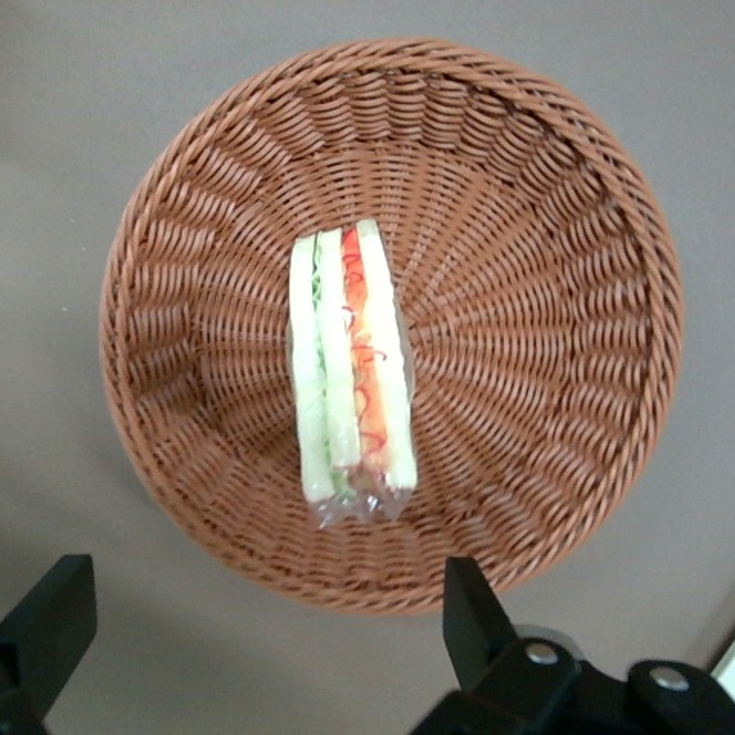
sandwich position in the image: 349,375
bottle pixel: Bottle not visible
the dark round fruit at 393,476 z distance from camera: Not visible
